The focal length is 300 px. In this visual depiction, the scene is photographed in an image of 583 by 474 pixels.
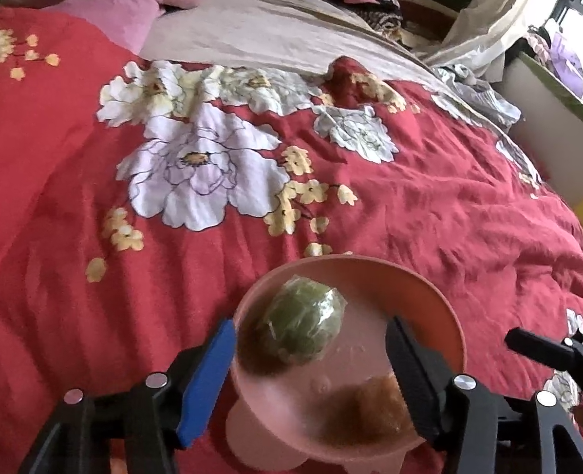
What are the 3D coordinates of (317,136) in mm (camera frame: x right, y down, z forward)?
(26, -105, 299)

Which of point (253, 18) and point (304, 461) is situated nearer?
point (304, 461)

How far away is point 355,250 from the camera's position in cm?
22.5

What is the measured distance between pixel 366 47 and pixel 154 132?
65.4cm

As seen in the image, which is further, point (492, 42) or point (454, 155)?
point (492, 42)

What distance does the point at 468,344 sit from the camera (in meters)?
0.191

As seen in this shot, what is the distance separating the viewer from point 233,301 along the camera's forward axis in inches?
7.19

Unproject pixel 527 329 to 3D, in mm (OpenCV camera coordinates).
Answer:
(215, 82, 202)

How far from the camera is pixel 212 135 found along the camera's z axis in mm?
267

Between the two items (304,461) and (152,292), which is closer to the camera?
(304,461)

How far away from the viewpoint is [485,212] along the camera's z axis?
288mm

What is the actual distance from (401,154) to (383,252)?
0.509 ft

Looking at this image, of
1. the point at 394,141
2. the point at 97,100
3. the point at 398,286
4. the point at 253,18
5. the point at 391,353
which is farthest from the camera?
the point at 253,18

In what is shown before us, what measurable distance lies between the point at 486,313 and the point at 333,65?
39.9 cm

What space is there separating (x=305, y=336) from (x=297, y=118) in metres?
0.241

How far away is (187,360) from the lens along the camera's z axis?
3.50 inches

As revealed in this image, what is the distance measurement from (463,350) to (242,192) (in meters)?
0.202

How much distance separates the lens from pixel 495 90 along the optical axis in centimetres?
135.6

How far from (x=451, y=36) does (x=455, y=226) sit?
154.2cm

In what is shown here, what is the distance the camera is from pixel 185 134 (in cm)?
26.4

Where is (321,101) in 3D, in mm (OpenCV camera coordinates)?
(38, -181, 369)

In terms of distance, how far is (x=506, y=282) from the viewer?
0.794ft

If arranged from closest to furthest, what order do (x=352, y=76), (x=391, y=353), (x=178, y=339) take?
(x=391, y=353) < (x=178, y=339) < (x=352, y=76)
